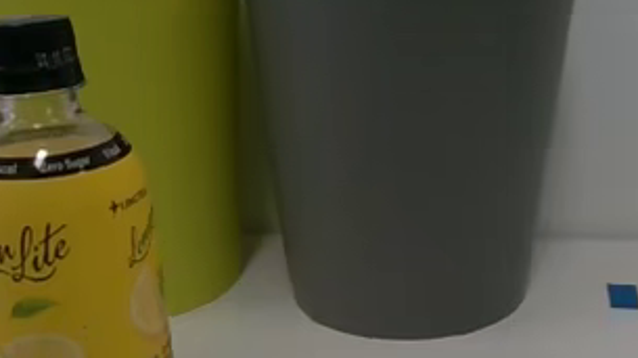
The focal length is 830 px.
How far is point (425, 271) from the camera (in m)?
0.47
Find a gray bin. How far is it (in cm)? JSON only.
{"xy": [411, 112], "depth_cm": 42.2}
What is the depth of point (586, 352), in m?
0.46
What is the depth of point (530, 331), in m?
0.49
